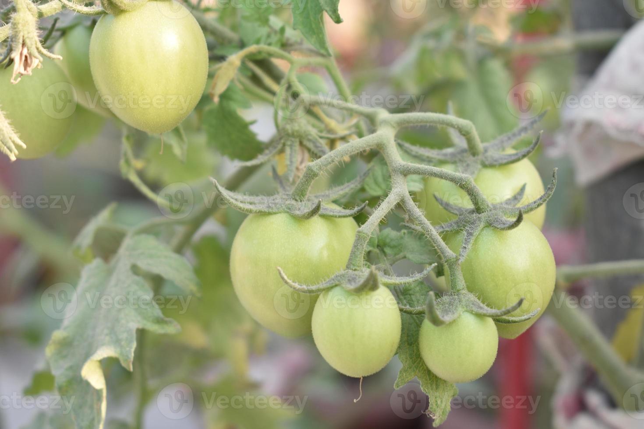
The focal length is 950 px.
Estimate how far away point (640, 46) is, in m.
0.552
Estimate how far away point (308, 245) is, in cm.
36.8
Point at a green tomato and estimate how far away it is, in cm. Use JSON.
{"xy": [296, 261], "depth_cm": 36.8}
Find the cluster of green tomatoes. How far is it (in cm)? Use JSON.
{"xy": [377, 311], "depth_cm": 34.1}
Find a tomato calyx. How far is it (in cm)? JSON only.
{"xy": [293, 203], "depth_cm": 37.6}
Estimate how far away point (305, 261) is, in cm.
36.8
